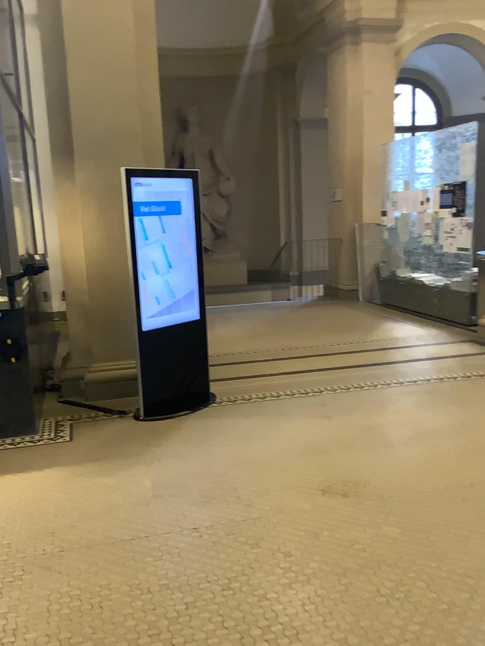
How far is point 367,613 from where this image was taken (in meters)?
2.42

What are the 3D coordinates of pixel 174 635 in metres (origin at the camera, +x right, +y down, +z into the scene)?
(-0.24, 1.12, 2.35)

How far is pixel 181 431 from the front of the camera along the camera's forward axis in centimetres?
455

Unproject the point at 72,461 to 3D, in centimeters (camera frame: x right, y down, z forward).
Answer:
(-105, 86, 405)

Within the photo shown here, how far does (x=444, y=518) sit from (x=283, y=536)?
2.58ft

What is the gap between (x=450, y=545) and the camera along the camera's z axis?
2864mm

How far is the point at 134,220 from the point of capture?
462 centimetres

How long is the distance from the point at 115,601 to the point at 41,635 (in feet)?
0.99

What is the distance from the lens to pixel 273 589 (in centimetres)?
261

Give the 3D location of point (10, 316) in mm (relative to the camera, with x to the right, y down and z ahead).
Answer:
(-1591, -46, 4518)

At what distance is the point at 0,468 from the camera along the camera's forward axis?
3.97 meters

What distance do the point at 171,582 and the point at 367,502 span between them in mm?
1144

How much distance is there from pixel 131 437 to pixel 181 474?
77cm

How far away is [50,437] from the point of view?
448 cm

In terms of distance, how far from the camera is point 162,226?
4.92 metres

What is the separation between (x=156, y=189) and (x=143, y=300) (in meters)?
0.83

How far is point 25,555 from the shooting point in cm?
295
